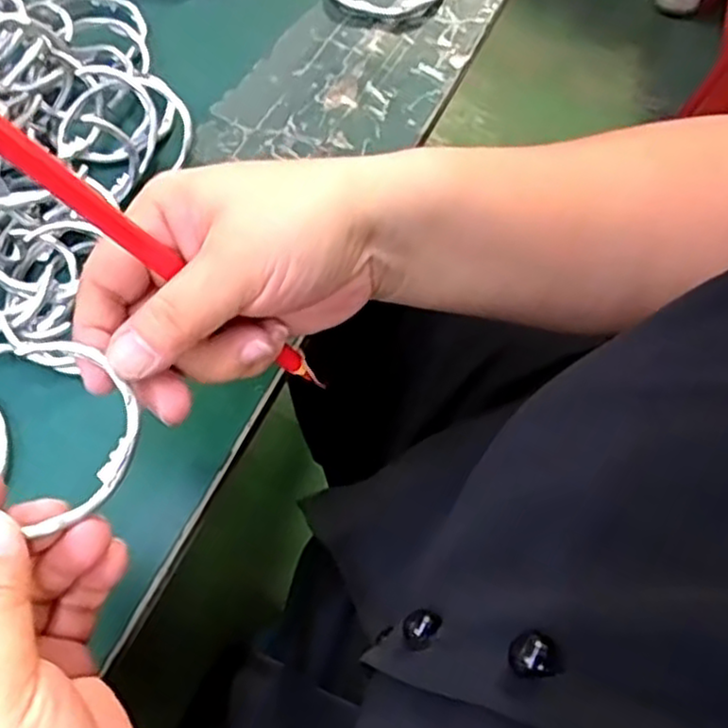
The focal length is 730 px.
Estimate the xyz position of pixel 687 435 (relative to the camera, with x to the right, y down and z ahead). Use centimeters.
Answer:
(8.1, 1.8, 19.8)

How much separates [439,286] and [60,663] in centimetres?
18.9

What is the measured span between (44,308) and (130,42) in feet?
0.525

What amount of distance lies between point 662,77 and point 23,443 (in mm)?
1364

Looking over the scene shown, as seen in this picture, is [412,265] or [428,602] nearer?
[428,602]

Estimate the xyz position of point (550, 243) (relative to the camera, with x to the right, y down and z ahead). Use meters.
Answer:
(0.068, -0.045, 0.287)

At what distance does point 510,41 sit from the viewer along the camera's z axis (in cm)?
134.3

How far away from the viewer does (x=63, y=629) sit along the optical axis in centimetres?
23.5

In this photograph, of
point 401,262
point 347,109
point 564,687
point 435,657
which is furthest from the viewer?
point 347,109

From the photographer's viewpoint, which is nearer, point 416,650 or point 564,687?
point 564,687

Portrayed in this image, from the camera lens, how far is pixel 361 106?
39.0 centimetres

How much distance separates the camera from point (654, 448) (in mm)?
201

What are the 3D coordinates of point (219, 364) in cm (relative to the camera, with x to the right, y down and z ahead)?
(-5.2, 0.0, 25.8)

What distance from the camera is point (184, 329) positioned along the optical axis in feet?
0.760

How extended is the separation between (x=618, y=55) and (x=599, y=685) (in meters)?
1.435

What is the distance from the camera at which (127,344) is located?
0.234 m

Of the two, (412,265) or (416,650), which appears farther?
(412,265)

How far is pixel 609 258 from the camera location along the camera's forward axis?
0.292 metres

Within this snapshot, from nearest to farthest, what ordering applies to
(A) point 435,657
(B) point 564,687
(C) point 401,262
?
(B) point 564,687 < (A) point 435,657 < (C) point 401,262

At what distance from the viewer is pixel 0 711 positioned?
17.9 cm

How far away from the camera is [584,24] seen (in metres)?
1.396

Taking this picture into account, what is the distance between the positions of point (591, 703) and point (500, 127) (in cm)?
127.3

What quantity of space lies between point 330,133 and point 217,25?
97 millimetres
